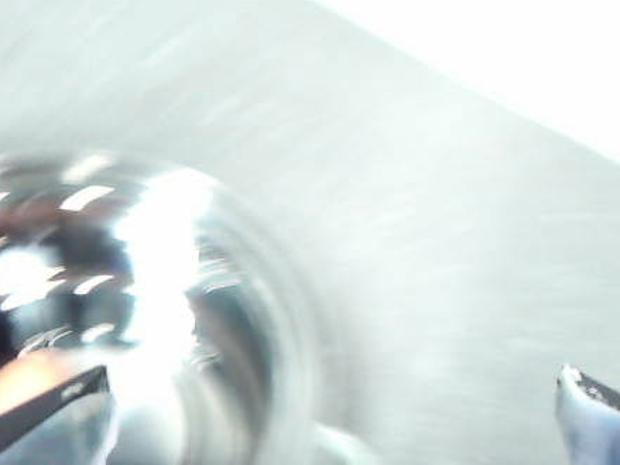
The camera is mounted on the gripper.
Prompt: What lateral offset do the fingertips have to make up to be aligned with the blurred pale-orange egg at (x=23, y=386) (mm)? Roughly is fine.
Response: left: 151 millimeters

Prompt: 70 millimeters forward along the gripper axis — would that still leave it short of the blurred pale-orange egg at (x=23, y=386)? Write 1 for yes and 0 for no.
Response: 1

Prompt: Would you say the end effector should go up or down, in its camera view, to point directly at the blurred pale-orange egg at (x=23, y=386)?
Response: down

